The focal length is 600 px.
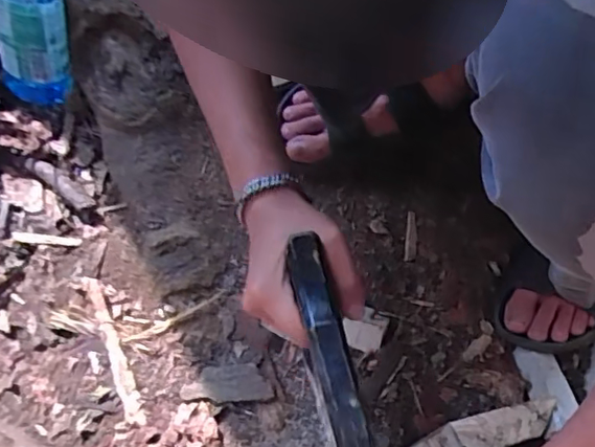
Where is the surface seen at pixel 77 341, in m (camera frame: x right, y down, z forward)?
(-0.206, 0.121, 0.632)

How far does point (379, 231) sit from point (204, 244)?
0.585 feet

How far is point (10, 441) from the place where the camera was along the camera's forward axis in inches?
23.23

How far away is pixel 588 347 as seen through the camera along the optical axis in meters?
0.543

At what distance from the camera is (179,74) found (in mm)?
674

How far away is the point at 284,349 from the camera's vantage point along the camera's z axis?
23.50 inches

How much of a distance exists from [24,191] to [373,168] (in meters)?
0.364

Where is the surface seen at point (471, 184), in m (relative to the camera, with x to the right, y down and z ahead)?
(0.193, -0.041, 0.643)

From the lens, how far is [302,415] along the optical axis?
56.3cm

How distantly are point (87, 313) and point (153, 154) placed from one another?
0.170 m

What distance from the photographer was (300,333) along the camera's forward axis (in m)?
0.409

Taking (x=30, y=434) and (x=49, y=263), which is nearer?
(x=30, y=434)

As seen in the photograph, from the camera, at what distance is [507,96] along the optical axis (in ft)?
0.698

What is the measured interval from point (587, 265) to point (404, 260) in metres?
0.399

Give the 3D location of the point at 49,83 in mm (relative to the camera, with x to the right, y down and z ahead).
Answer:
(-242, -136, 714)

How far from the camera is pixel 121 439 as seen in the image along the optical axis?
576 millimetres

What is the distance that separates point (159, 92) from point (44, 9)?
4.61 inches

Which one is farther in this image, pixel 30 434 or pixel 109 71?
pixel 109 71

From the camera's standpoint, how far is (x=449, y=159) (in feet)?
2.145

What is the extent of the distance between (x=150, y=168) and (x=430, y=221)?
28.9cm
